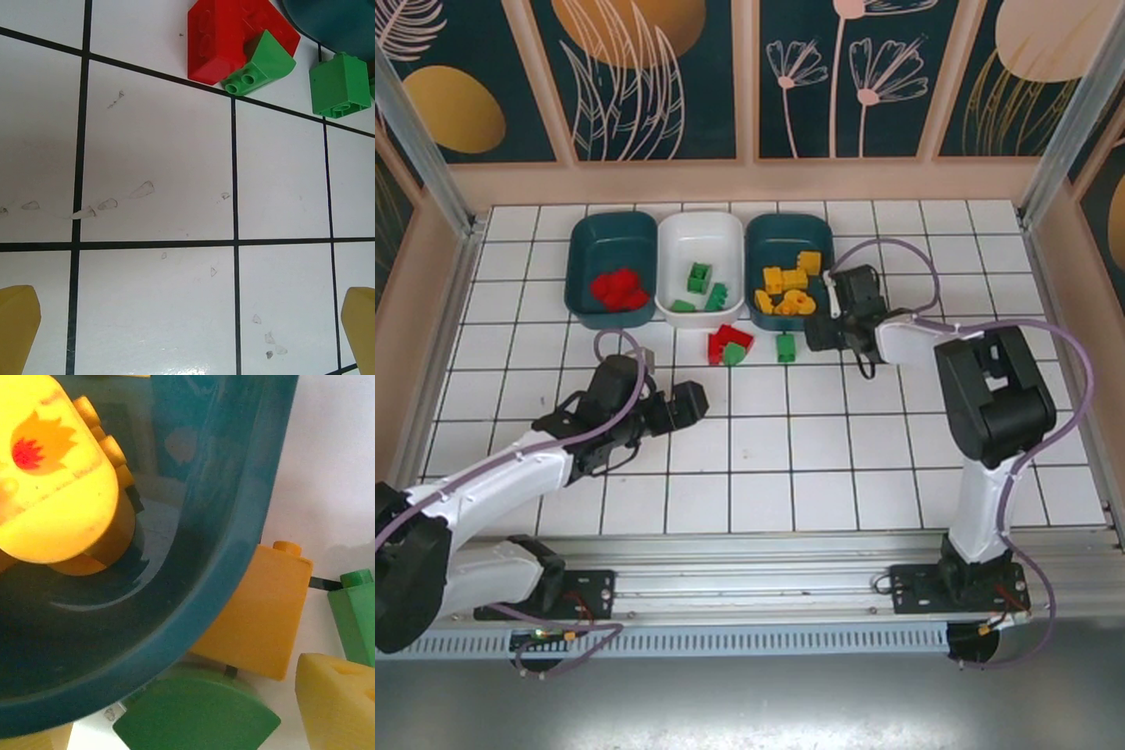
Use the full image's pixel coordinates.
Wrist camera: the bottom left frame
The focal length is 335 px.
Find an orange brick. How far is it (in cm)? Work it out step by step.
Location: (263, 615)
Endpoints: (234, 667), (305, 559)
Apparent span = sqrt((305 - 234)**2 + (667 - 559)**2) = 129 px
Real span ~ 4.0 cm
Distance = focal length * real span / apparent span = 335 * 4.0 / 129 = 10.4 cm
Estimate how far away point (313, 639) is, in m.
0.115
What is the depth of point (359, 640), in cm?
10.3
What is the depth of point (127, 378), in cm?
13.3
